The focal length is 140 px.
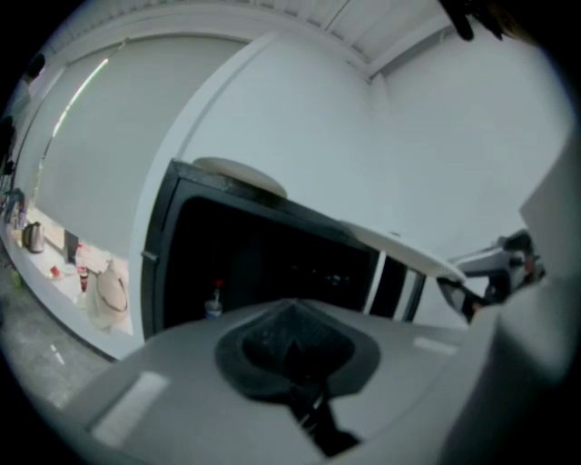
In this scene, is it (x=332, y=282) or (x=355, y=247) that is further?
(x=332, y=282)

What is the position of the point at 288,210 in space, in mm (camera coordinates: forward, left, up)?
(170, 6, 28)

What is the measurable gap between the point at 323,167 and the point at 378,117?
72.7 cm

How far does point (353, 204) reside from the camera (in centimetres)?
68.2

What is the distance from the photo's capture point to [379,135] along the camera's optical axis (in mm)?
711

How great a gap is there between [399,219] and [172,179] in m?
0.766

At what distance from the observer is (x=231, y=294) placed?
420 mm

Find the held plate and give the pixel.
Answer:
(409, 252)

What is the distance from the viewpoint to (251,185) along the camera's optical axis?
150 mm

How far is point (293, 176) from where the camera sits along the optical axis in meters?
0.558

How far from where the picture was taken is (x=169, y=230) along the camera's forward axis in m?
0.115

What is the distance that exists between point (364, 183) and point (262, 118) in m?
0.628

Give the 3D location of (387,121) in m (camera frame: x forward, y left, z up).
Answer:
(0.668, -0.647, 0.763)

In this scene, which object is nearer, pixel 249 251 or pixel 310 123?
pixel 249 251

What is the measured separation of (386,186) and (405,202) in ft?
0.488

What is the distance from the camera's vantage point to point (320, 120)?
0.602 m

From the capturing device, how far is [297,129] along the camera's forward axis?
1.829ft

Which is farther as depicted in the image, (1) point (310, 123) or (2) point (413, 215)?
(1) point (310, 123)
